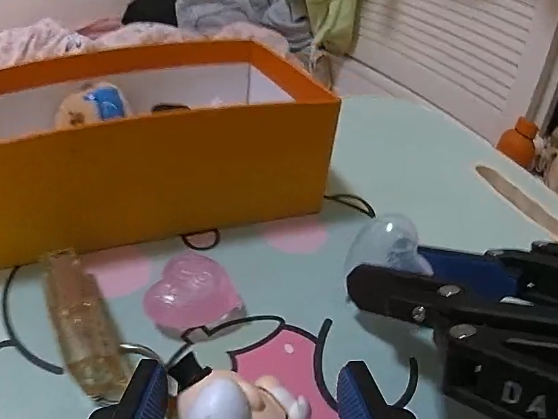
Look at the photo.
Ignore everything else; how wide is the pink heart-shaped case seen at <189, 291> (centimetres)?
3.7 cm, roughly.
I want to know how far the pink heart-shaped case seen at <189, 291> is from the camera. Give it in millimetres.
Around 168 mm.
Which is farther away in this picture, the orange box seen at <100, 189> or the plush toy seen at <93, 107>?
the plush toy
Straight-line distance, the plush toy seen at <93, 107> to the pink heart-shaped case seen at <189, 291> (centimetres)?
~14.8 cm
